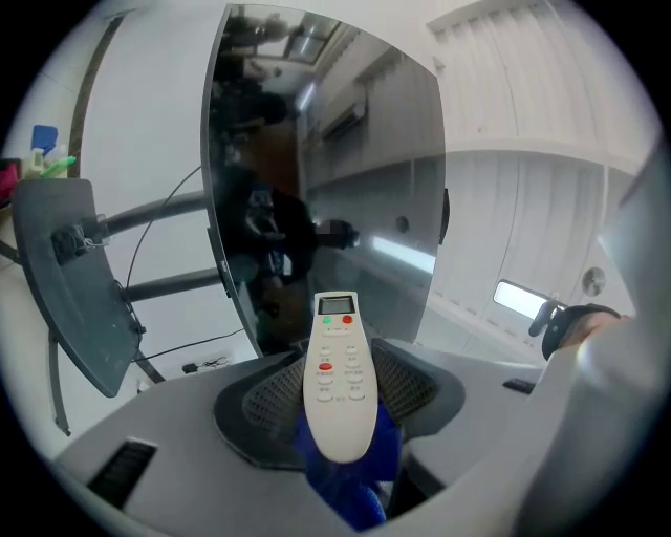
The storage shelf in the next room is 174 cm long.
Please tell me the depth of the white remote control located at (340, 377) as seen from the camera. In inches, please.
Answer:
3.7 inches
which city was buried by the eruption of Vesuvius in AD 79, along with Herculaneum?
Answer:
Pompeii was buried by the eruption.
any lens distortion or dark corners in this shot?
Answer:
yes, fisheye with dark corners
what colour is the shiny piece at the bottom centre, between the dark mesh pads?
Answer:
blue
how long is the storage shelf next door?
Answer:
174 cm
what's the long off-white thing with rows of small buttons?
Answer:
a remote control
Can you measure the point at (201, 199) to the white remote control located at (340, 377) (inches)?
Answer:
17.5 inches
